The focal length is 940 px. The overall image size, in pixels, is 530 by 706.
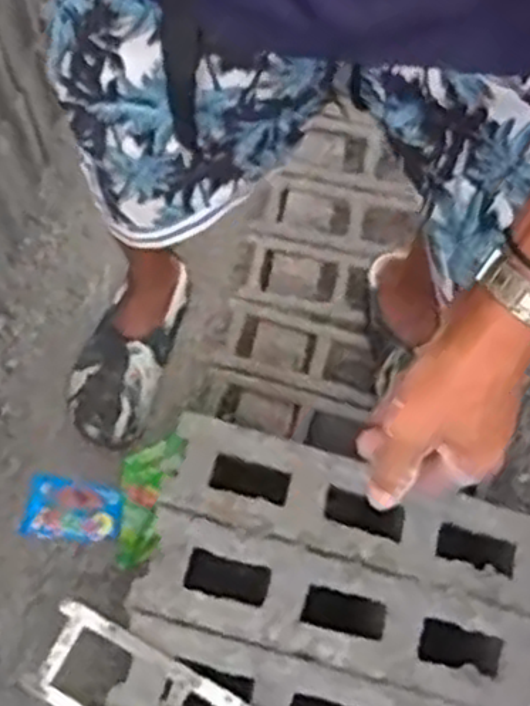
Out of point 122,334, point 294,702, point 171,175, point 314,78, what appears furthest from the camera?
point 122,334

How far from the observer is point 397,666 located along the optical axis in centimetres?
95.2

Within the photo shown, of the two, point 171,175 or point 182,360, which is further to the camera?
point 182,360

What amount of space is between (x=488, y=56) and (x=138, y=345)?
73.6 cm

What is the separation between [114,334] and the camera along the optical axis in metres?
1.244

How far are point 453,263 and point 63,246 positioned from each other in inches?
29.02

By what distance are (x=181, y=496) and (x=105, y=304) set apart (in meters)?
0.401

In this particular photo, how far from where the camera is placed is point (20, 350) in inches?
50.09

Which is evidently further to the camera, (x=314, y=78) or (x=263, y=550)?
(x=263, y=550)

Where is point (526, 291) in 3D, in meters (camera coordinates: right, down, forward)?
(0.125, -0.030, 0.448)

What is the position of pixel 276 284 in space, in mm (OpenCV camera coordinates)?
(15, -94, 1254)

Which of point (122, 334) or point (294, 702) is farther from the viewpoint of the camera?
point (122, 334)

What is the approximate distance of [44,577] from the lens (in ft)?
3.988

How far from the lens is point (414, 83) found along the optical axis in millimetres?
623

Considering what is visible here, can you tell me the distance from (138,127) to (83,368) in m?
0.591

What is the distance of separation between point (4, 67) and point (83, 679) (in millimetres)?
719

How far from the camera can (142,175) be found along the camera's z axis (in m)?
0.751

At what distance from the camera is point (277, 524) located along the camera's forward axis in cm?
96.0

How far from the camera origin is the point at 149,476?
123.8 cm

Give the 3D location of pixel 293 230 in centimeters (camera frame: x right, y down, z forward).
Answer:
(3.9, -17.0, 127.6)

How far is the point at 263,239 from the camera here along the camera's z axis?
1.261 metres

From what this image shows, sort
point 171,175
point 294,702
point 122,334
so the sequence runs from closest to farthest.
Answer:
point 171,175, point 294,702, point 122,334

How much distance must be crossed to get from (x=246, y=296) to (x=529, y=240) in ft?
2.653
